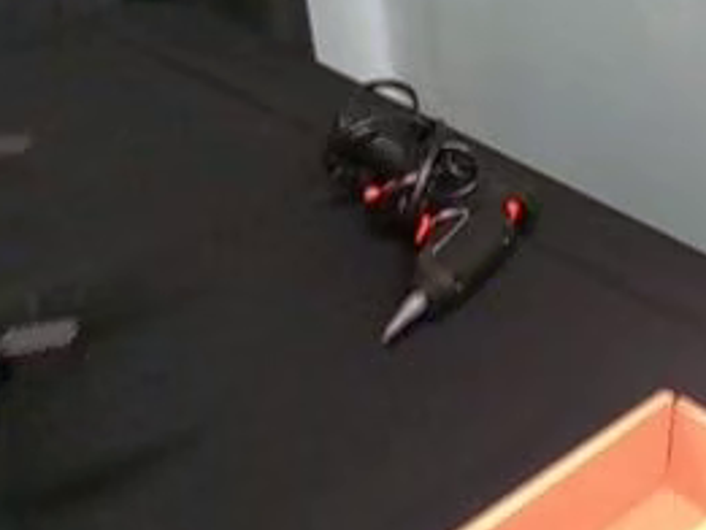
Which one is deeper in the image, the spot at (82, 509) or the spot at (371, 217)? The spot at (371, 217).
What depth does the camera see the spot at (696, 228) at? 87.0 centimetres.
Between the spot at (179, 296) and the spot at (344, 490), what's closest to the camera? The spot at (344, 490).
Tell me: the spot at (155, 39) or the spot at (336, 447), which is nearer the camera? The spot at (336, 447).
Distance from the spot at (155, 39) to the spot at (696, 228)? 44.9 centimetres.
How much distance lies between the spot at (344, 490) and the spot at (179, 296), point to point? 15.0 centimetres.
